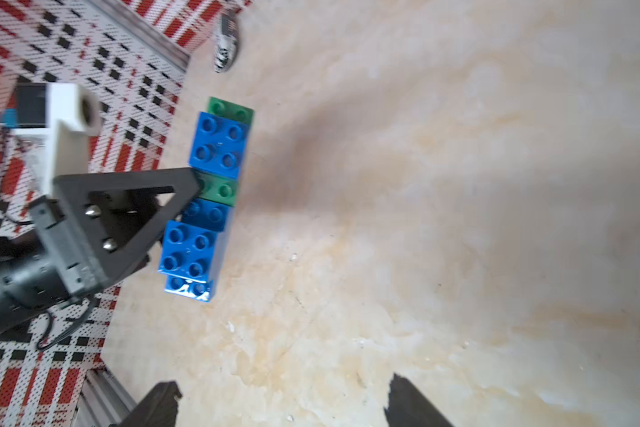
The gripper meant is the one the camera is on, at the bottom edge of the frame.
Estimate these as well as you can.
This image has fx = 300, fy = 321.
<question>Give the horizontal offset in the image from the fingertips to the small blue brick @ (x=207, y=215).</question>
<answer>left: 0.050 m</answer>
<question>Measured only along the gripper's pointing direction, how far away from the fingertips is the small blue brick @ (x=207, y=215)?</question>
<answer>around 0.127 m</answer>
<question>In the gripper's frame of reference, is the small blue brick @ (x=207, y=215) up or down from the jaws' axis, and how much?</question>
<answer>up: 0.005 m</answer>
